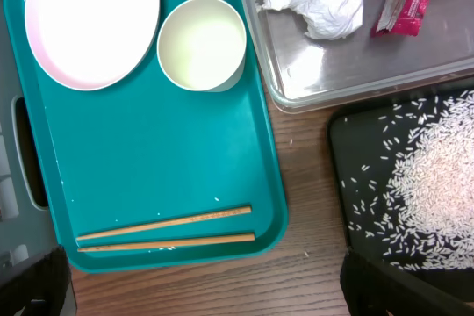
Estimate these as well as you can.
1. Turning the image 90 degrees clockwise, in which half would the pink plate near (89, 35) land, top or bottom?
top
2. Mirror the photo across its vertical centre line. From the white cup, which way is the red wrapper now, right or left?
left
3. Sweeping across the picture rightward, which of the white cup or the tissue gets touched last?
the tissue
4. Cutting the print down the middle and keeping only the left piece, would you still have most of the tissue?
no
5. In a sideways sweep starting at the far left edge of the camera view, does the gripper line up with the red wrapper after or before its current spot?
after
